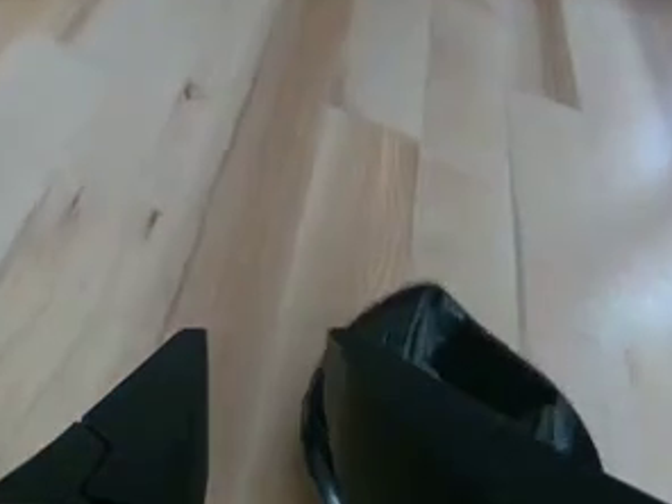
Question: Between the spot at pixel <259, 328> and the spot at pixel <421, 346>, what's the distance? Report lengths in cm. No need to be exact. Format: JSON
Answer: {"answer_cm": 5}

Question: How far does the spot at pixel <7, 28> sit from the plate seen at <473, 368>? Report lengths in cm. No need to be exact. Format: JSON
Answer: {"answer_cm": 22}

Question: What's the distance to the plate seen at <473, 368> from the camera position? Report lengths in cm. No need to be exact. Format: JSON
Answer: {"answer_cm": 23}

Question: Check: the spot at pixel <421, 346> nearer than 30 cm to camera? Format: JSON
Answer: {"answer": true}

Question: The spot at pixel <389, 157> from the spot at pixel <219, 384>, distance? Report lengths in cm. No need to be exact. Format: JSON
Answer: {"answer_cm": 14}

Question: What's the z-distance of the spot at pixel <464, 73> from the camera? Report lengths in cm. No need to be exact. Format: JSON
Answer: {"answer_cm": 39}

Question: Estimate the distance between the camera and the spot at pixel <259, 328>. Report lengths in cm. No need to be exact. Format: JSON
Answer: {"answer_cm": 24}

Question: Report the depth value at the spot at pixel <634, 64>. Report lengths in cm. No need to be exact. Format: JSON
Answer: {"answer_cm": 47}

